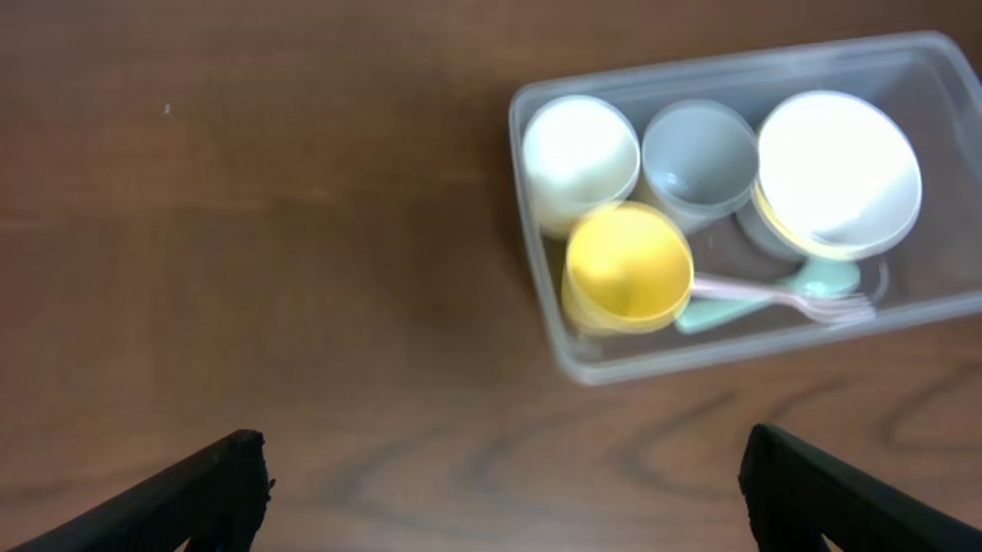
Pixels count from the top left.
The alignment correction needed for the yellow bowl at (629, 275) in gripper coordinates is 90 millimeters right and 74 millimeters down.
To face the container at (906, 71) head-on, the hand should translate 293 millimeters right and 49 millimeters up.
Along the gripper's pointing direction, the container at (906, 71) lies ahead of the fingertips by 310 millimeters.
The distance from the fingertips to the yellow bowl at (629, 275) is 258 millimeters.
